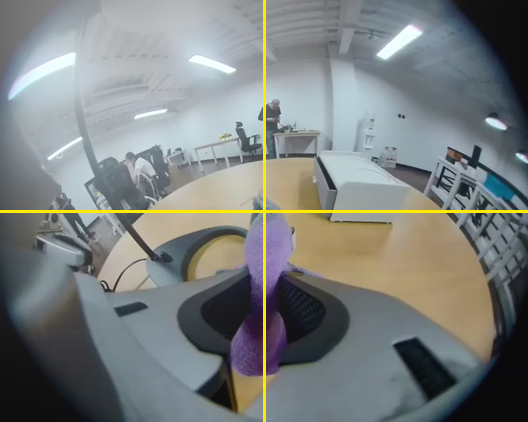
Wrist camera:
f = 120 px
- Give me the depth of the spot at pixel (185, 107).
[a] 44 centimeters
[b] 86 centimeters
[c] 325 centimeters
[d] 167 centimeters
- [c]
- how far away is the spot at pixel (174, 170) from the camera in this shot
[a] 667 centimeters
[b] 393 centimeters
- [b]
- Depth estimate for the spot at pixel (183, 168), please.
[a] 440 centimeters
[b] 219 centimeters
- [a]
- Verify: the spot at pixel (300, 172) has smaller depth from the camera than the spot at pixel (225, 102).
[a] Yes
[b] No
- [a]
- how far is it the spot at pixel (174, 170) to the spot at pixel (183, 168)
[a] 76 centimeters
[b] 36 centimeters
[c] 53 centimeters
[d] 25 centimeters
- [c]
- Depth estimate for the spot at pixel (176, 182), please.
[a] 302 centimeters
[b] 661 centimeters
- [a]
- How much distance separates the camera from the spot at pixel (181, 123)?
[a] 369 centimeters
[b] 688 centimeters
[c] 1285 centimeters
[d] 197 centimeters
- [a]
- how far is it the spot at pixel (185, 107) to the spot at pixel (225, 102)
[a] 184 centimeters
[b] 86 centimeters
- [a]
